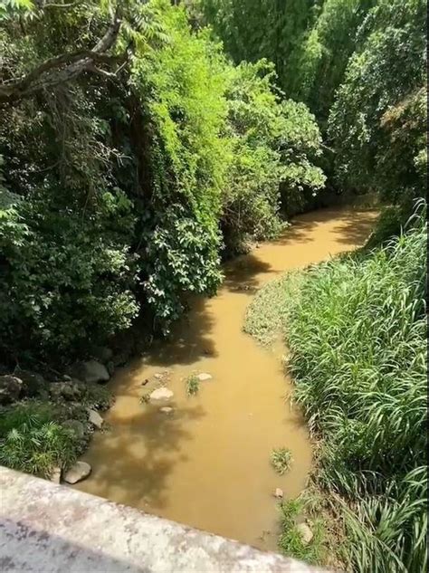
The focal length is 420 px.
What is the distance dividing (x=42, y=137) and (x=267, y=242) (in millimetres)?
5462

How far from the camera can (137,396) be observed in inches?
166

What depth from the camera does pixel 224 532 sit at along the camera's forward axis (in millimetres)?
2809

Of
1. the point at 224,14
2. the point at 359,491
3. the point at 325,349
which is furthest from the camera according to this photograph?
the point at 224,14

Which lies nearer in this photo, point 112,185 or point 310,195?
point 112,185

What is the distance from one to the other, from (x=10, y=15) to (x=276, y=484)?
392cm

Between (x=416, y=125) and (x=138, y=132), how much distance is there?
2996 millimetres

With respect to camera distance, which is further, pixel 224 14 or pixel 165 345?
pixel 224 14

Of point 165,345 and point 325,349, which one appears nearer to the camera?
point 325,349

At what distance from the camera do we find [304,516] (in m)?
2.84

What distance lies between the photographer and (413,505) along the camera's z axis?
2299 mm

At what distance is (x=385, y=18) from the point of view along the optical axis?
243 inches

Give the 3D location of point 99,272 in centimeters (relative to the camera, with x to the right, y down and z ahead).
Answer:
(-112, -13, 408)

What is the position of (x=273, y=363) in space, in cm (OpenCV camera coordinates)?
(66, 86, 469)

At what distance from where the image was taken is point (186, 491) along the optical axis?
3.16 metres

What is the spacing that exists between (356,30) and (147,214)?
791cm

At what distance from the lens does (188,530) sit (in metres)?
0.97

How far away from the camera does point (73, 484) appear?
3.17 metres

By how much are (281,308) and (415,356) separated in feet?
8.94

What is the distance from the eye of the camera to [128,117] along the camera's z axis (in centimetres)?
429

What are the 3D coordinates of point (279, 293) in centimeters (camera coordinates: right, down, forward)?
(95, 11, 614)

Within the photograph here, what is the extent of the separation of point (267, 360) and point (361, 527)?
7.62ft

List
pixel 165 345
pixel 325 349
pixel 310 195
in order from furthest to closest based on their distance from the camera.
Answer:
1. pixel 310 195
2. pixel 165 345
3. pixel 325 349
